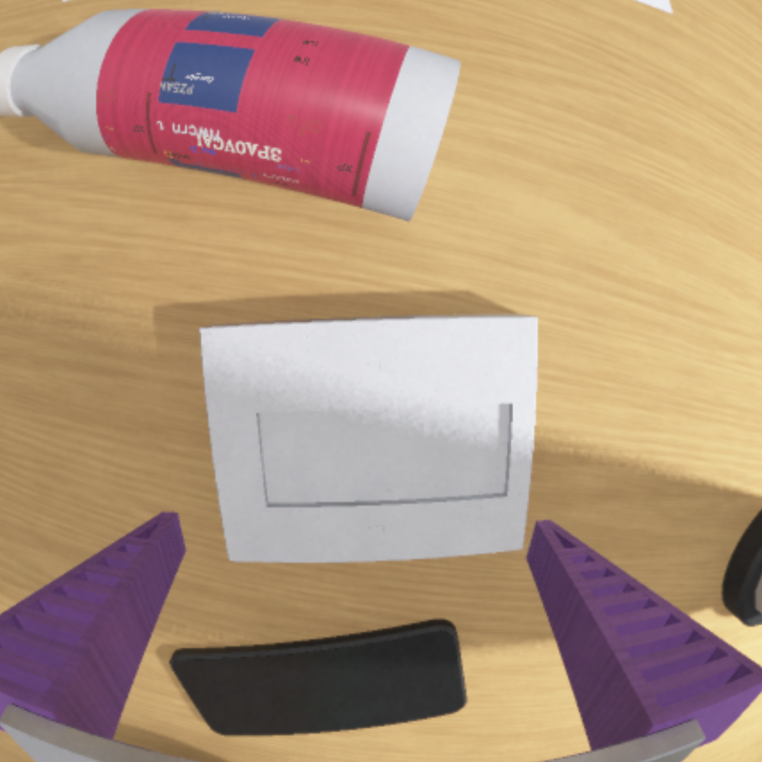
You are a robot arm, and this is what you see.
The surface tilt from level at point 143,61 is 7°.
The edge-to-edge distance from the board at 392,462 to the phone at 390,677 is 4.6 cm.
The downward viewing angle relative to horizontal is 79°.
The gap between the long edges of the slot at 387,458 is 3.5 cm.
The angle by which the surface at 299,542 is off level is 0°.
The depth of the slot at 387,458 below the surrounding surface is 0.4 cm.
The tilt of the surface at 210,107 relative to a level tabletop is 31°.
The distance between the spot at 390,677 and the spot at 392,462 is 11.7 cm.
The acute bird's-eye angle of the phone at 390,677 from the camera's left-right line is 12°.
